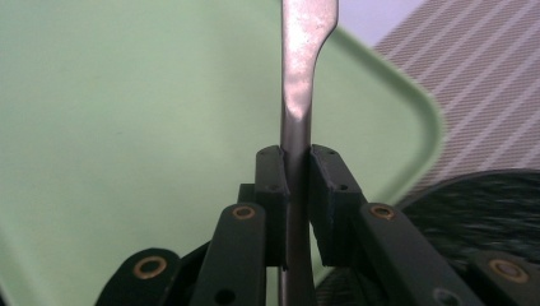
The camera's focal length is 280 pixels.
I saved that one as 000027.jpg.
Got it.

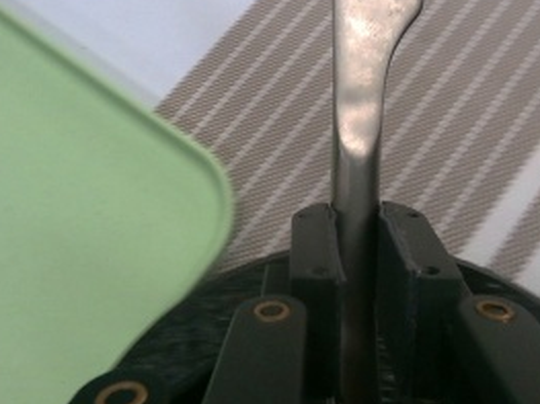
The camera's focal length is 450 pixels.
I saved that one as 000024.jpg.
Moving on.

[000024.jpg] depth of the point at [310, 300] From the lens, the point at [310, 300] is about 7.5 cm away.
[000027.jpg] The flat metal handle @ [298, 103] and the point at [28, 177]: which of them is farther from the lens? Measured from the camera, the farther of the flat metal handle @ [298, 103] and the point at [28, 177] is the point at [28, 177].
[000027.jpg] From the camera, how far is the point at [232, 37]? The estimated depth of the point at [232, 37] from the camera is 20.6 cm.
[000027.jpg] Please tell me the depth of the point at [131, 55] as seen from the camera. From the lens, the point at [131, 55] is about 21.3 cm away.
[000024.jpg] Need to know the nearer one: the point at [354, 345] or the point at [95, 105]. Checking the point at [354, 345] against the point at [95, 105], the one with less depth is the point at [354, 345].
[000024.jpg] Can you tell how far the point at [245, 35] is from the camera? The point at [245, 35] lies at roughly 22.4 cm from the camera.
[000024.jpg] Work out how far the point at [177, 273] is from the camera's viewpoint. The camera sees the point at [177, 273] at a depth of 19.0 cm.
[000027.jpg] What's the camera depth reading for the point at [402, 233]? Along the camera's viewing axis, the point at [402, 233] is 6.2 cm out.
